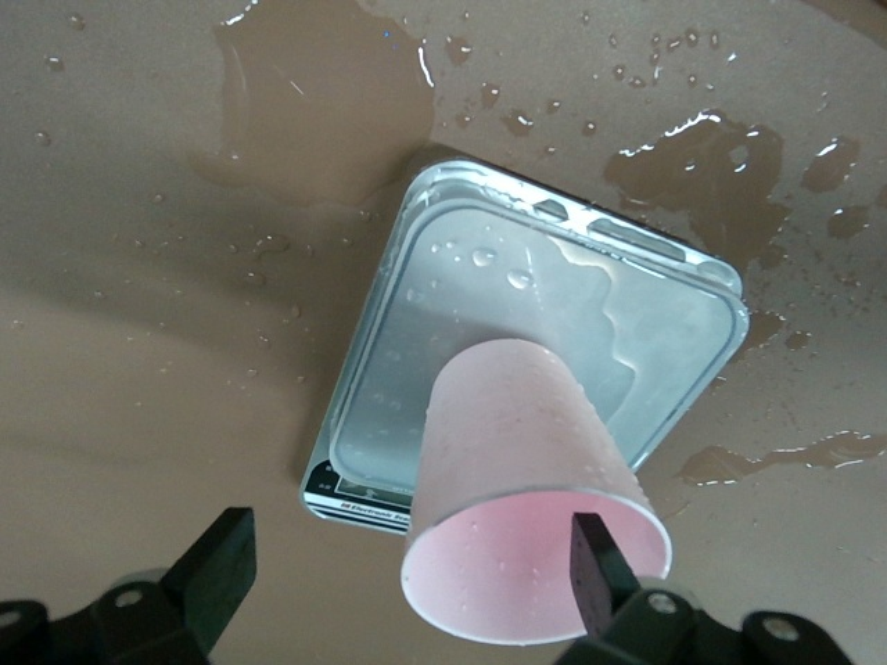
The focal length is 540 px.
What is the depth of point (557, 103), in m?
0.196
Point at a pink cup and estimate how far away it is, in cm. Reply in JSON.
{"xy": [527, 457], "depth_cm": 14.7}
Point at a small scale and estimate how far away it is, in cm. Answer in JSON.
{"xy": [652, 333], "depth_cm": 20.6}
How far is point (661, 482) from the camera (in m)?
0.318
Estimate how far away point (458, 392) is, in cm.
18.7
